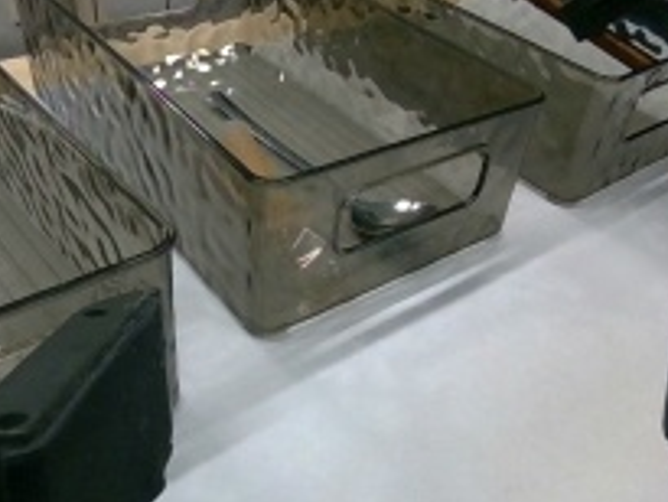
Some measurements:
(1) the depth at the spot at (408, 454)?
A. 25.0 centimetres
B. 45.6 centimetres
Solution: A. 25.0 centimetres
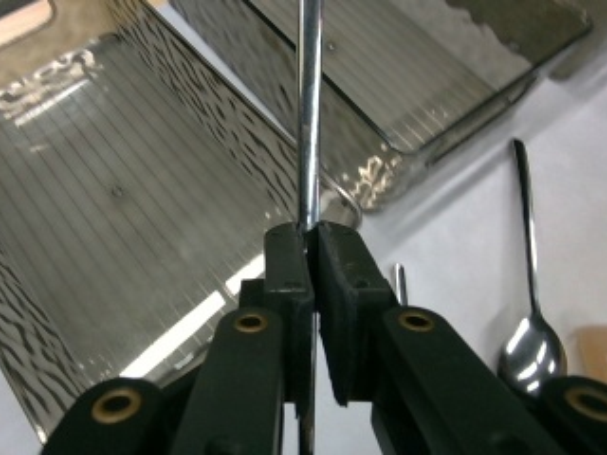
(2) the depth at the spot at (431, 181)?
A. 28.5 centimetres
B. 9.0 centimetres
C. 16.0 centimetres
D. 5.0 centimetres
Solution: A. 28.5 centimetres
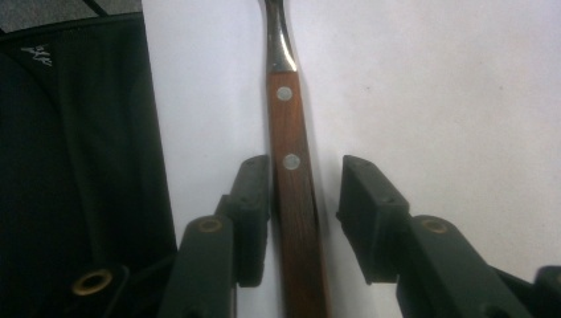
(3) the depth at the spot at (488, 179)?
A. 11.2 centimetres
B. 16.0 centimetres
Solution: A. 11.2 centimetres
